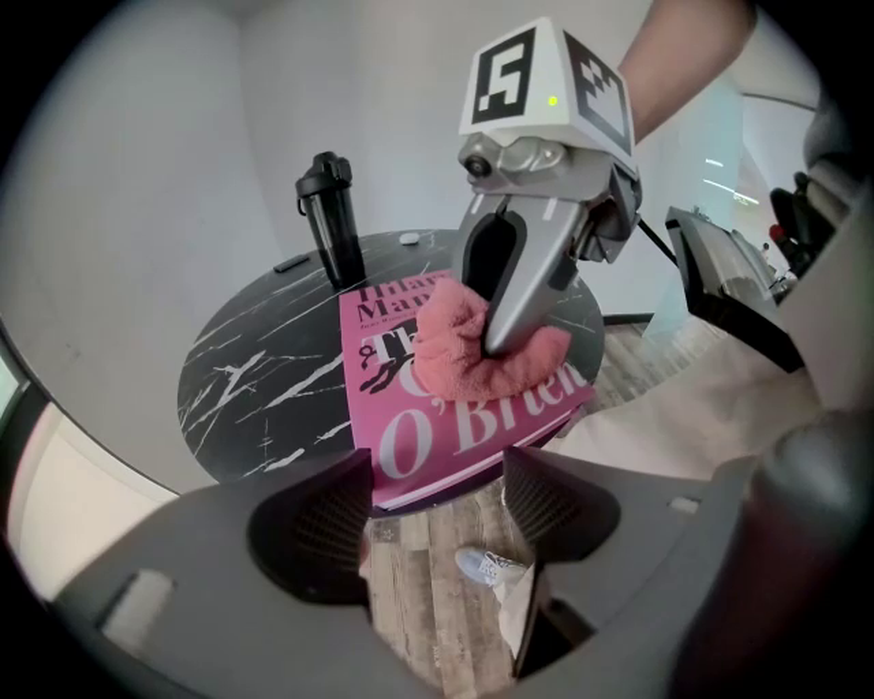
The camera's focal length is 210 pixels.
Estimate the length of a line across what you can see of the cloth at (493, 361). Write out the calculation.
True size ≈ 9.0 cm
Edge pixels: (417, 324), (540, 384)
Size in the image = sqrt((540 - 417)^2 + (384 - 324)^2) = 137 px
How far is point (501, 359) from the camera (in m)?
0.128
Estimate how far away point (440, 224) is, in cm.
83.1
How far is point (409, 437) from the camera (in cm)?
11.2
